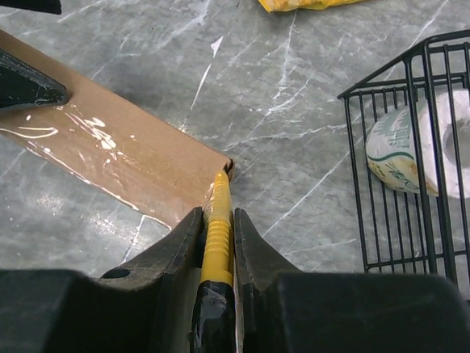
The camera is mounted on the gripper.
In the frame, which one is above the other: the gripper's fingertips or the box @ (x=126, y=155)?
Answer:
the box @ (x=126, y=155)
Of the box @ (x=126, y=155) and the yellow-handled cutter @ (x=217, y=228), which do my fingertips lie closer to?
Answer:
the yellow-handled cutter
